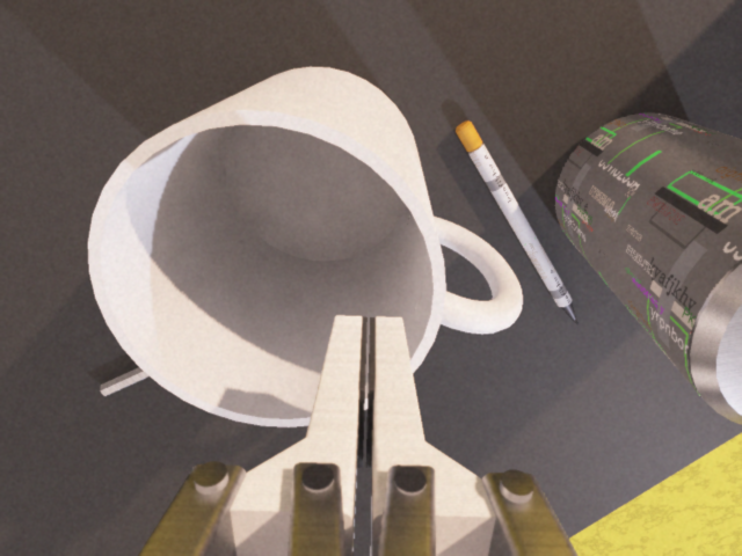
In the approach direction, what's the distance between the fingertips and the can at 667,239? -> 32 mm.
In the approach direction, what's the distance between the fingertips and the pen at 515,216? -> 117 mm.
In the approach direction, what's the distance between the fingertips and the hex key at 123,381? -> 121 mm.
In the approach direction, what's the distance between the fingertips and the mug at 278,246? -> 122 mm.
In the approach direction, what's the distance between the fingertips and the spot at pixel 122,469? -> 128 mm.
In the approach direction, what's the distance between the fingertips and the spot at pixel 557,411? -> 124 mm.
